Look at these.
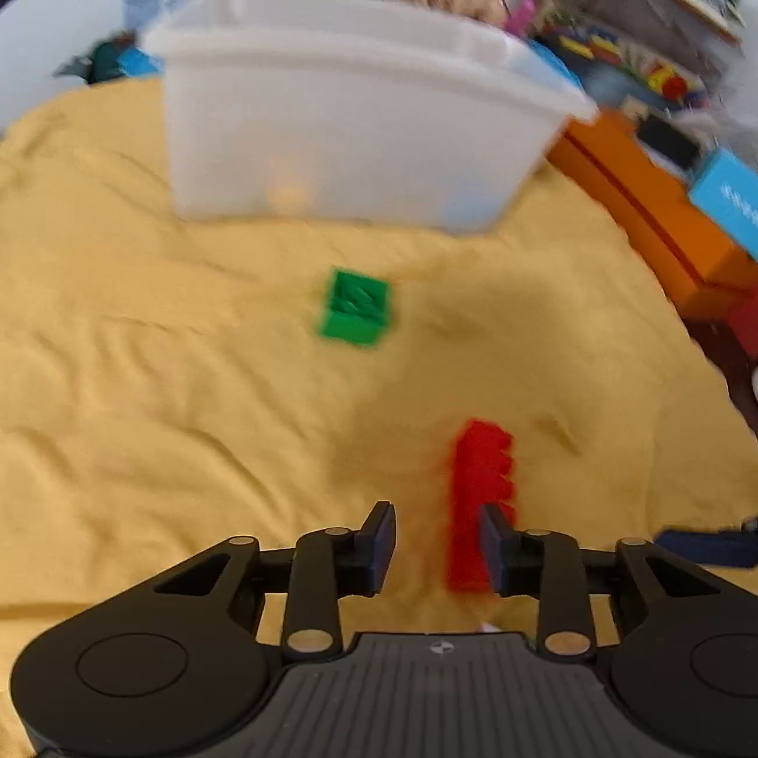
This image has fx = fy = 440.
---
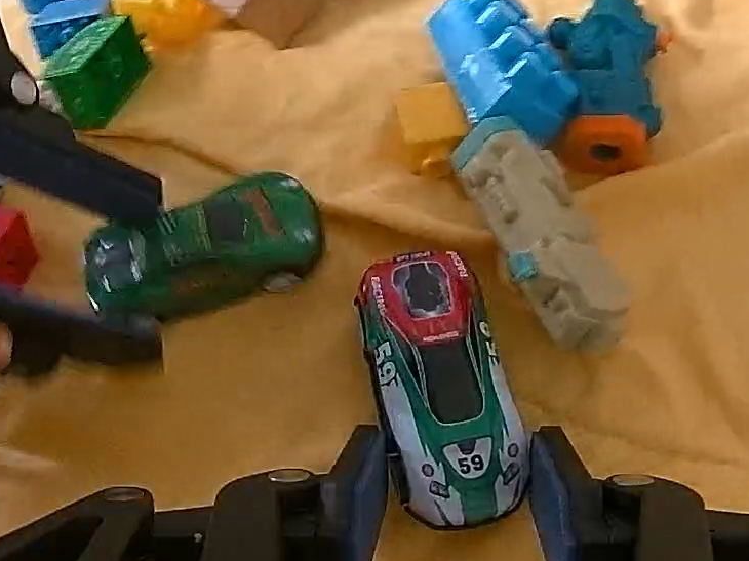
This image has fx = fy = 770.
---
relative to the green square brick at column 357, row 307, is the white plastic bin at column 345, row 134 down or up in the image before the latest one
up
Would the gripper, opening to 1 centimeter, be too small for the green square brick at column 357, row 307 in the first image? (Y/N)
Y
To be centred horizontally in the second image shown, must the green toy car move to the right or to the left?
right
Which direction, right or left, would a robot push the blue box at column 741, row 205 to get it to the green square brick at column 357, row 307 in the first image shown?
left
